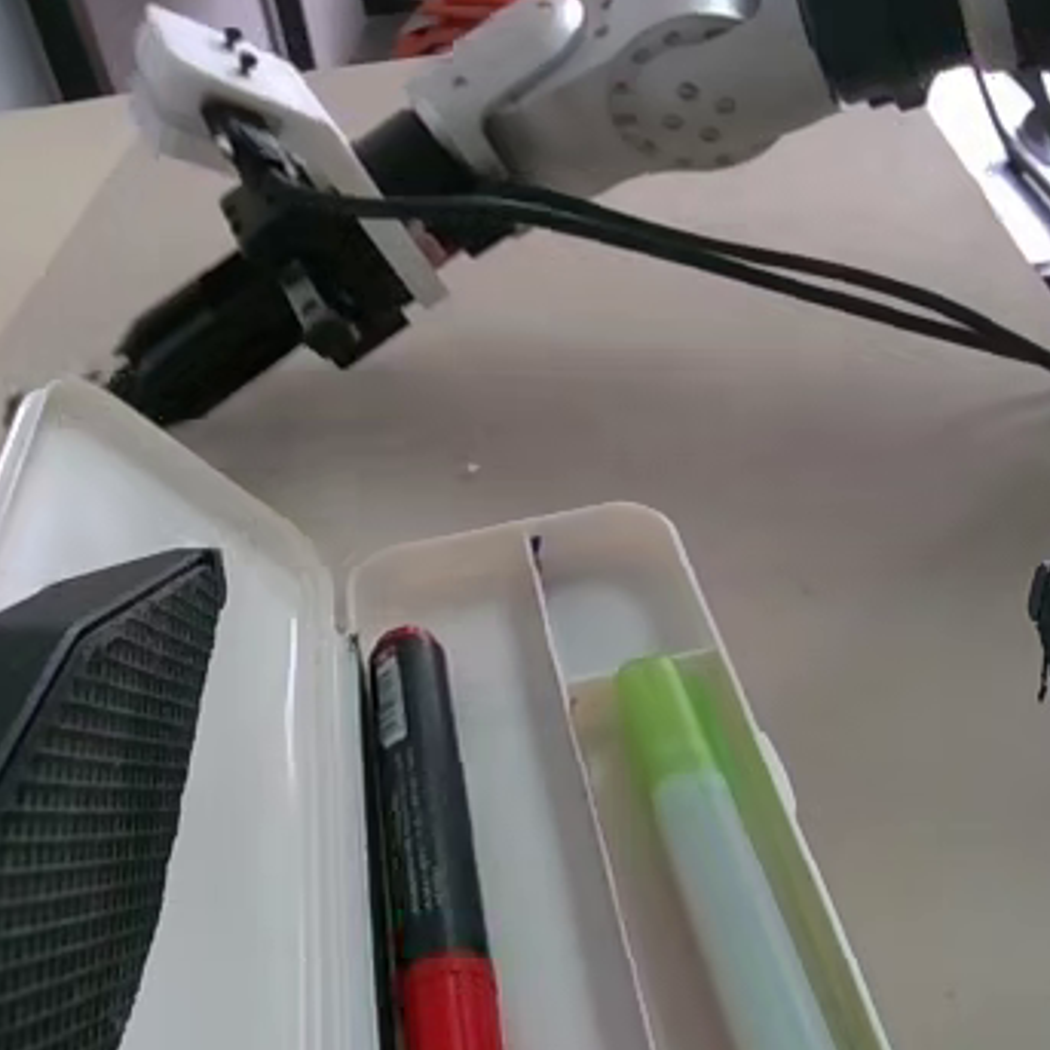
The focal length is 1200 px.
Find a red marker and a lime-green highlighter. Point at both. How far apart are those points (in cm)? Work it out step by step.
Red marker: pixel (439, 935), depth ≈ 22.9 cm
Lime-green highlighter: pixel (733, 935), depth ≈ 23.4 cm
Difference in the image plane ≈ 5.7 cm
Depth difference = 23.4 − 22.9 = 0.5 cm
Straight-line distance = √(difference in the image plane² + depth difference²) = √(5.7² + 0.5²) = 5.7 cm
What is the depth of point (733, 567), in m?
0.319
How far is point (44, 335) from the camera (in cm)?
48.9
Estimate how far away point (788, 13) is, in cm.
31.7
